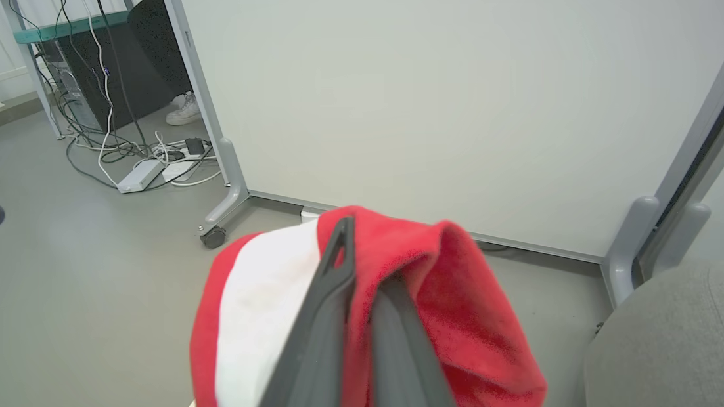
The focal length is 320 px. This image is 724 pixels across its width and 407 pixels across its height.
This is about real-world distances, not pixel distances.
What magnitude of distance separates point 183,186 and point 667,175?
51.62 inches

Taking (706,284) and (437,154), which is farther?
(437,154)

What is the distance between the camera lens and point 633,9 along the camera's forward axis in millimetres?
429

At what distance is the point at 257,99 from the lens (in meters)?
0.751

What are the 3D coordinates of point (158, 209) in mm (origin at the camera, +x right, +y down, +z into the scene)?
(-666, 21, 1035)

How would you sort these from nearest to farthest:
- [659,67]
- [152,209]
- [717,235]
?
[659,67] < [717,235] < [152,209]

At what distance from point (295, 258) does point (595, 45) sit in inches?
22.80

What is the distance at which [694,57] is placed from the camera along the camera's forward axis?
1.411 feet

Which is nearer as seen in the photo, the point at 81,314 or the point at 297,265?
the point at 297,265

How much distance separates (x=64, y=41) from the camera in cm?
128.4

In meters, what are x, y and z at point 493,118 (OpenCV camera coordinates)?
(0.238, -0.154, 0.583)

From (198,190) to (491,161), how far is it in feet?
3.145

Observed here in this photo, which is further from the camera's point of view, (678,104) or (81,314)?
(81,314)

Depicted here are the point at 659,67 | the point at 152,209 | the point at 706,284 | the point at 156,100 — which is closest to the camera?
the point at 706,284

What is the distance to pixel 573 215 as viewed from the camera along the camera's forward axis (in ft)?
2.075

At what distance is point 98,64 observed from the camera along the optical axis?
143.0cm

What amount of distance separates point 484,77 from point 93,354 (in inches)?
36.61

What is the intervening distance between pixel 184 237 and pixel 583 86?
39.19 inches

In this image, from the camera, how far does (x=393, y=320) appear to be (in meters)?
0.069

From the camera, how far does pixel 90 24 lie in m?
1.306

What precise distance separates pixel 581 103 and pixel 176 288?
917mm

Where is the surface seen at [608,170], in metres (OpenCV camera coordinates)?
(0.436, -0.059, 0.560)

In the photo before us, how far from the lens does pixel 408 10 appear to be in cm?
53.6
